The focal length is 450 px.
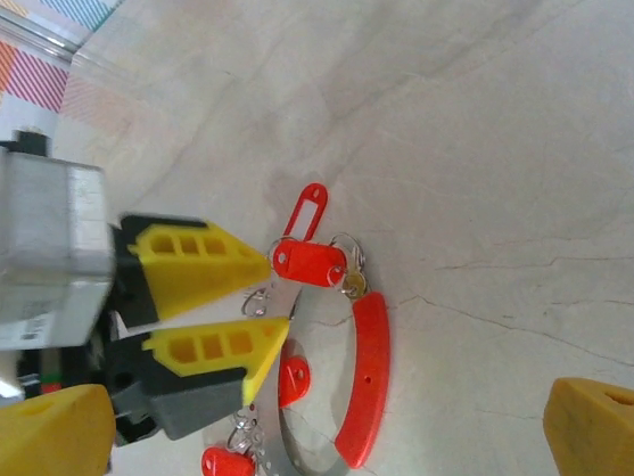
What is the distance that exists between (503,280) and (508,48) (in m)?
0.109

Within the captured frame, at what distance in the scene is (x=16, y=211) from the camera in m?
0.112

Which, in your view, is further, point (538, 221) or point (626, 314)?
point (538, 221)

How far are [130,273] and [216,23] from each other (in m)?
0.324

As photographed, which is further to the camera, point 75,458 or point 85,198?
point 85,198

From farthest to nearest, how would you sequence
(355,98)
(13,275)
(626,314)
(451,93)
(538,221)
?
(355,98)
(451,93)
(538,221)
(626,314)
(13,275)

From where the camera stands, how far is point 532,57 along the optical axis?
0.647ft

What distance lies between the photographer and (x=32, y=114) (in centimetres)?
79.2

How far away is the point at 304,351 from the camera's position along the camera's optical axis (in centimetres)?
24.9

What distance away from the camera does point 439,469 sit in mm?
183

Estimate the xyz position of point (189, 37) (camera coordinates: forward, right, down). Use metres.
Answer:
(0.461, -0.132, -0.208)

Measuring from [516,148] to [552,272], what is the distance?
0.186 ft

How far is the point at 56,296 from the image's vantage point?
4.95 inches

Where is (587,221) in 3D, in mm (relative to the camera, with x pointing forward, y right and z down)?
(167, 102, -6)

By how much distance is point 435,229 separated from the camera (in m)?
0.211

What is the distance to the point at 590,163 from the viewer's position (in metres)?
0.171

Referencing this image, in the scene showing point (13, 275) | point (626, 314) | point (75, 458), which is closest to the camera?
point (75, 458)

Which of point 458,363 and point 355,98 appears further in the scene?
point 355,98

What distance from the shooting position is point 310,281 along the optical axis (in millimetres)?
234

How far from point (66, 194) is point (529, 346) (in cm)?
16.7

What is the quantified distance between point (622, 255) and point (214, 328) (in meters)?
0.154

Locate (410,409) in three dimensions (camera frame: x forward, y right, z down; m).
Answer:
(0.198, 0.042, 0.076)

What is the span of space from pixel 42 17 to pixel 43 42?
0.158 ft
